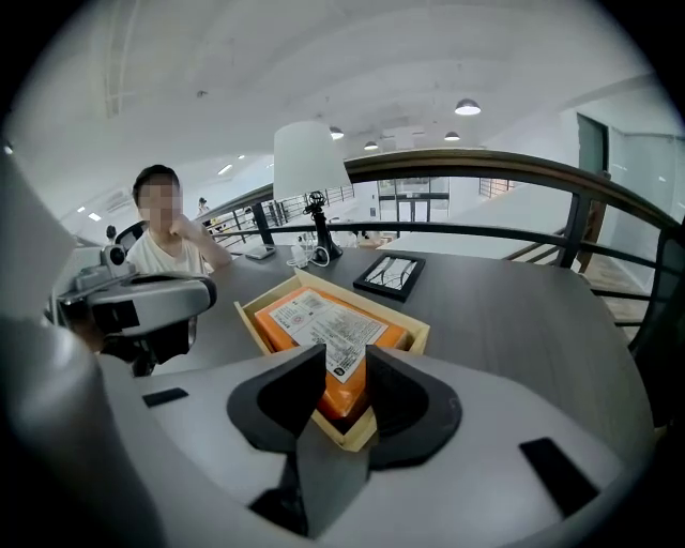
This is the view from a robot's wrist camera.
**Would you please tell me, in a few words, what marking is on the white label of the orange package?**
Small dark printed text

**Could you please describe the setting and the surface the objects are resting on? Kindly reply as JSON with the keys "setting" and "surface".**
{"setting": "indoor space beside a railing", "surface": "grey tabletop"}

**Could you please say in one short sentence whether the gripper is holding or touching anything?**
The gripper's jaws are open in front of the orange package, and they don't appear to be gripping anything.

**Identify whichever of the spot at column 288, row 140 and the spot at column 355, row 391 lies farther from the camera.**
the spot at column 288, row 140

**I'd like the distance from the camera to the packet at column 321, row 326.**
152 mm

